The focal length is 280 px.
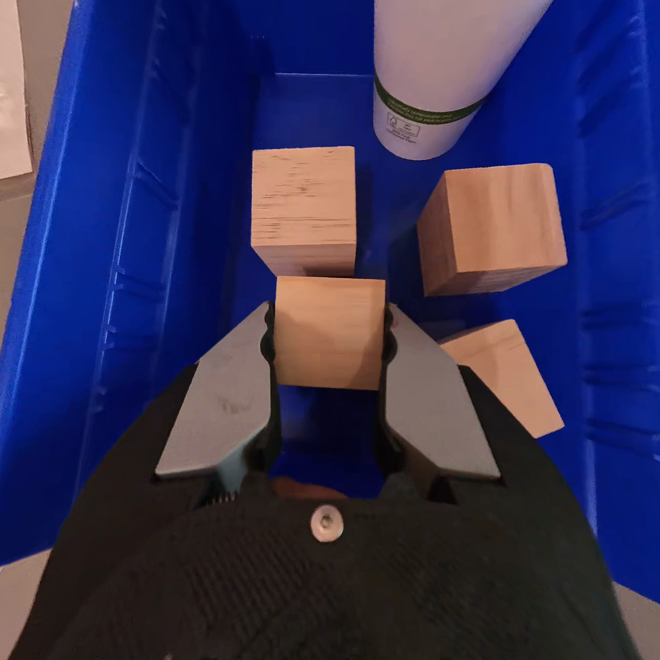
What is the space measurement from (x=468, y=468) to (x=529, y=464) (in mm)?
14

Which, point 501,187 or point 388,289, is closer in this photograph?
point 501,187

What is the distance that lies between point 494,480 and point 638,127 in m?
0.148

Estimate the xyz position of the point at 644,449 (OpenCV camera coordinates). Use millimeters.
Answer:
(112, 43, 98)

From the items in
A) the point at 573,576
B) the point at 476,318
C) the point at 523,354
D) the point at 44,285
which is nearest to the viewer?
the point at 573,576

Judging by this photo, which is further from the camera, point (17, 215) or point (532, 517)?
point (17, 215)

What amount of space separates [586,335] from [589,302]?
1.5 centimetres

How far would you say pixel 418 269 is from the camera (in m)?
0.180

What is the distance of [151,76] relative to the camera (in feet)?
0.393

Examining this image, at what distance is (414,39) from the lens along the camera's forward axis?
11.8 cm

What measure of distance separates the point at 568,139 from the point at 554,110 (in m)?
0.023

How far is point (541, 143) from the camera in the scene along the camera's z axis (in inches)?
6.10

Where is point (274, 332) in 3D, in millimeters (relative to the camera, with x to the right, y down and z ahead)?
(-25, 1, 126)

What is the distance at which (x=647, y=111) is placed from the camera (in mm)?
106

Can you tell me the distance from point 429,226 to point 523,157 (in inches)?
2.97

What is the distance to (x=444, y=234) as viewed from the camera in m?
0.138

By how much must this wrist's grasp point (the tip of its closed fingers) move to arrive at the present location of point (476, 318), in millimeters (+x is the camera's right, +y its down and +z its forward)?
(93, 7, 22)

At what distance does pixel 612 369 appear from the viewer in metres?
0.111

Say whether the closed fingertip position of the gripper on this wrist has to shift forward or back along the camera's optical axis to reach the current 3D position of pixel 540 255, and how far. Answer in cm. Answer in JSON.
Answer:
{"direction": "back", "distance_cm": 2.7}

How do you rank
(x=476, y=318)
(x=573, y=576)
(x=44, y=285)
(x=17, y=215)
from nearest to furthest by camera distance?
(x=573, y=576), (x=44, y=285), (x=476, y=318), (x=17, y=215)

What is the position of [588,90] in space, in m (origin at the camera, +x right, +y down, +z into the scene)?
(0.121, -0.112, 0.129)

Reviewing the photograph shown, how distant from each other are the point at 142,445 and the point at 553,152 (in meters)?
0.219

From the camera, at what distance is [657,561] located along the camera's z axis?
9.3 cm

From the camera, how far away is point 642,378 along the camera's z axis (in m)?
0.100

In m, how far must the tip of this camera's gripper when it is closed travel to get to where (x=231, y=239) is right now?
0.089

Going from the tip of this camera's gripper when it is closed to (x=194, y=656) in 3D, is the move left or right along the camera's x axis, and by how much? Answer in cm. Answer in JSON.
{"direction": "left", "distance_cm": 1.8}

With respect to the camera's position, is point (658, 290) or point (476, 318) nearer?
point (658, 290)
